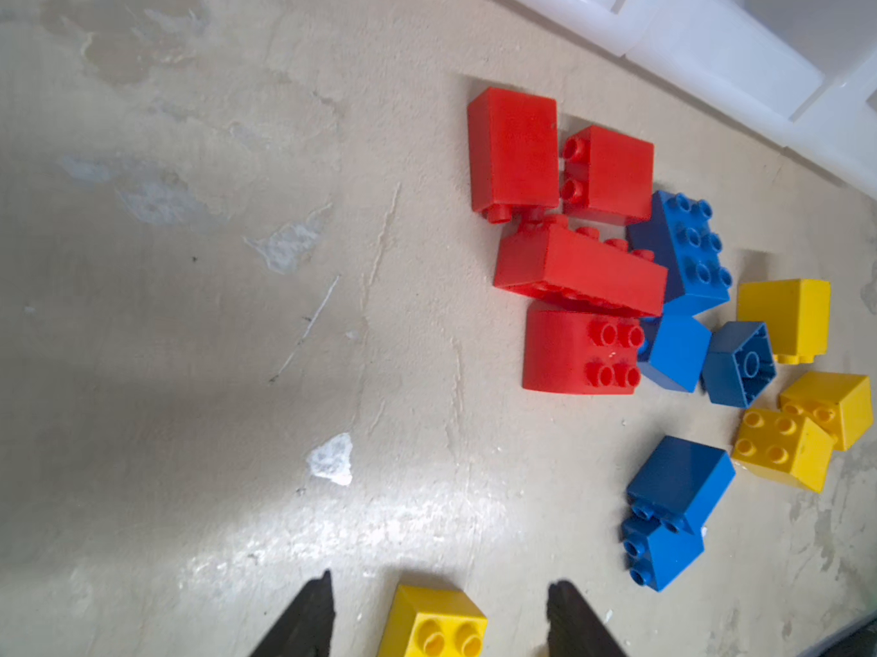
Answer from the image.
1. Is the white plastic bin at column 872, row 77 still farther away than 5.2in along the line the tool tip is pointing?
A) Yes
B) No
A
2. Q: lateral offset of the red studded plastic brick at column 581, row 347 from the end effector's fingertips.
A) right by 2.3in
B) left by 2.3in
A
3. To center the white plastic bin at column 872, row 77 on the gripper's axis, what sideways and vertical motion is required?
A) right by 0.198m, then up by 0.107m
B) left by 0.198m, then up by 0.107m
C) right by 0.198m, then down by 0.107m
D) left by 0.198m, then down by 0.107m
A
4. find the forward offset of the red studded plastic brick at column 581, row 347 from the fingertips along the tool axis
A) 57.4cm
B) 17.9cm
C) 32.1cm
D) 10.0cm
D
